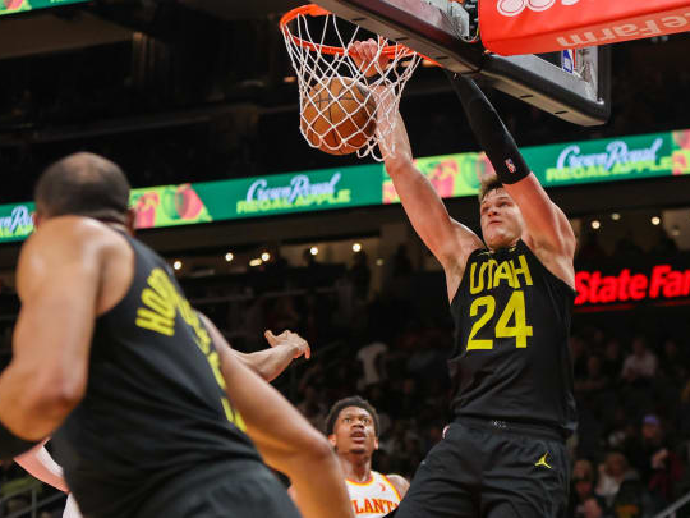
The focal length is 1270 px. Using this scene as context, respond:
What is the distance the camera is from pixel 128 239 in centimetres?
260

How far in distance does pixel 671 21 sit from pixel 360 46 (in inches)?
56.3

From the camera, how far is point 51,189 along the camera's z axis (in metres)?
2.65

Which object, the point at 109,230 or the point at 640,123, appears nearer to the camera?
the point at 109,230

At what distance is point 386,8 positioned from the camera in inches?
192

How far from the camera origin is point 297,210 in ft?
58.7

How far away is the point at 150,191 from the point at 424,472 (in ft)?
47.7

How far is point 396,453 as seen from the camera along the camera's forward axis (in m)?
14.9

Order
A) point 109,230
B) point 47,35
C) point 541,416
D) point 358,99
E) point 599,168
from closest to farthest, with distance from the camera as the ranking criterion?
1. point 109,230
2. point 541,416
3. point 358,99
4. point 599,168
5. point 47,35

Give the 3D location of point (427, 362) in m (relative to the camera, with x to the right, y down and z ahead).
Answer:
(1.14, 1.43, 17.52)

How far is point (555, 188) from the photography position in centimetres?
1661

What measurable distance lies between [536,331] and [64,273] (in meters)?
2.63

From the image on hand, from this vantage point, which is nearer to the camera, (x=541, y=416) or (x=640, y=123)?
(x=541, y=416)

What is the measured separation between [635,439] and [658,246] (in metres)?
6.05

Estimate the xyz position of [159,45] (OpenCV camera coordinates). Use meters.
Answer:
(-3.34, -3.83, 22.84)

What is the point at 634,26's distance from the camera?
5175 mm

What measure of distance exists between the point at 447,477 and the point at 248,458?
209cm

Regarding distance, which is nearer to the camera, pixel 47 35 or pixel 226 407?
pixel 226 407

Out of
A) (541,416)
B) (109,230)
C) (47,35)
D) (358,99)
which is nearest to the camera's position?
(109,230)

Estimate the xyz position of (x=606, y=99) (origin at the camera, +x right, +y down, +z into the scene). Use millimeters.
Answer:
(1208, -739, 5858)

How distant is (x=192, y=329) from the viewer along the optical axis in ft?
8.75

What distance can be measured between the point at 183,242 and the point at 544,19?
1932 cm

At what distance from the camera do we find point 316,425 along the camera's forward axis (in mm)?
16693
